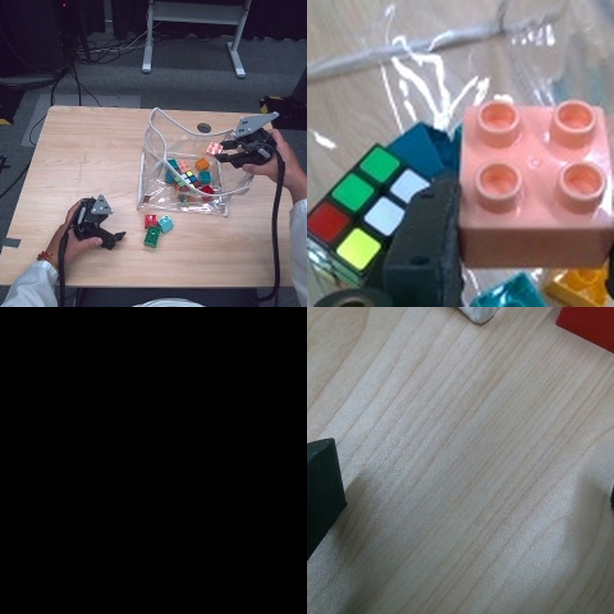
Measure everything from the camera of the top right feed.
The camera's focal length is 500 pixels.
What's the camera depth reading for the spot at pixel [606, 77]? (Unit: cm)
The depth is 36.3 cm.
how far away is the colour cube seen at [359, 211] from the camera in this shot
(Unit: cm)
Roughly 22.8 cm.
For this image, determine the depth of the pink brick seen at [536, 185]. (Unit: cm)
Depth: 9.1 cm.
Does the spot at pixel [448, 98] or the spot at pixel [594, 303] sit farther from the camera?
The spot at pixel [448, 98], it's more distant.
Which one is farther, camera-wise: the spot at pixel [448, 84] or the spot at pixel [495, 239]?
The spot at pixel [448, 84] is more distant.
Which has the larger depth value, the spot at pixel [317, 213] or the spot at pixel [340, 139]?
The spot at pixel [340, 139] is the more distant one.
